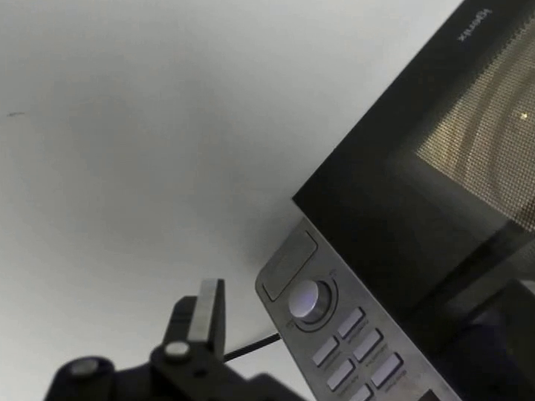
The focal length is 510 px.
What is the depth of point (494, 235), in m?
0.274
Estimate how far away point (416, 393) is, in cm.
28.5
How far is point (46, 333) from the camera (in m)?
0.408
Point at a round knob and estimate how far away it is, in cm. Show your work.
Pixel: (309, 296)
Edges: (288, 301), (331, 301)
Apparent span = 331 - 288 = 43 px
True span ~ 3.2 cm
Depth = focal length * true span / apparent span = 510 * 3.2 / 43 = 38.0 cm
